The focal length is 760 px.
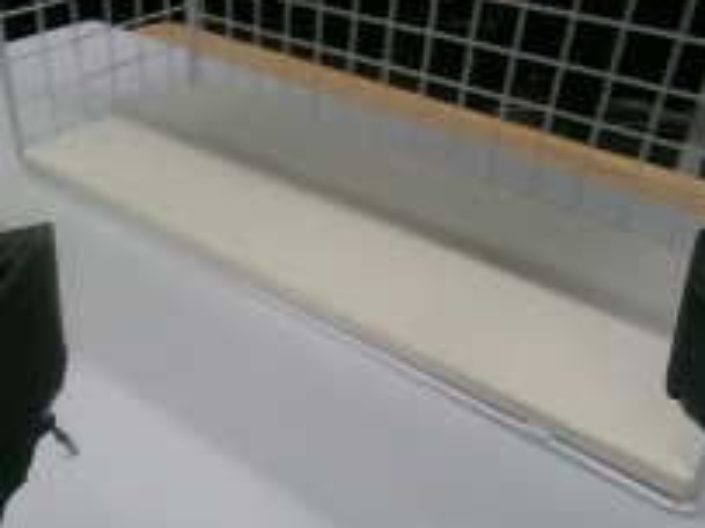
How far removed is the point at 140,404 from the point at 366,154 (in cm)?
23.0

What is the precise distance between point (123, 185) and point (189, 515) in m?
0.216

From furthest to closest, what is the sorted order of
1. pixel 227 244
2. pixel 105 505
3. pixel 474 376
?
pixel 227 244
pixel 474 376
pixel 105 505

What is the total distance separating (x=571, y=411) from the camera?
0.302 metres

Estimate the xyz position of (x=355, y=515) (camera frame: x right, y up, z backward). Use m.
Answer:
(0.000, -0.088, -0.270)

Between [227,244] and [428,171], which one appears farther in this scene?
[428,171]

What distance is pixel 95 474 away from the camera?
27.3 centimetres

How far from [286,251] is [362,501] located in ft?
0.465

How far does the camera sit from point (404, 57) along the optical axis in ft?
2.070

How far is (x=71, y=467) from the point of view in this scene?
27.4 centimetres

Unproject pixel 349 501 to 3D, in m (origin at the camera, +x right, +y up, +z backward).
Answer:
(-0.002, -0.085, -0.274)

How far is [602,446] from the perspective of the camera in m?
0.292

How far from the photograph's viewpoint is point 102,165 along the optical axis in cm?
43.6

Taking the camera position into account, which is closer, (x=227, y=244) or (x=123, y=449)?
(x=123, y=449)

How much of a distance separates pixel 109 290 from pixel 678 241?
30.2cm

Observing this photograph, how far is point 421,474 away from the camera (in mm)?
288

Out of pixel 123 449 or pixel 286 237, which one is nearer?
pixel 123 449

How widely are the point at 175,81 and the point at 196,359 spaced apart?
0.292 meters

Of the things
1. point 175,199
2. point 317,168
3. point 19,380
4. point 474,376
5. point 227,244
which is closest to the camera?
point 19,380

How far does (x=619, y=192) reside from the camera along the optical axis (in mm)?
468

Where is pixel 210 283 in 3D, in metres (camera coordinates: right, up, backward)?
(-0.072, -0.009, -0.374)

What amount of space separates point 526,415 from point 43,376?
9.81 inches

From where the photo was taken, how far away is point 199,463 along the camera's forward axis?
11.09 inches
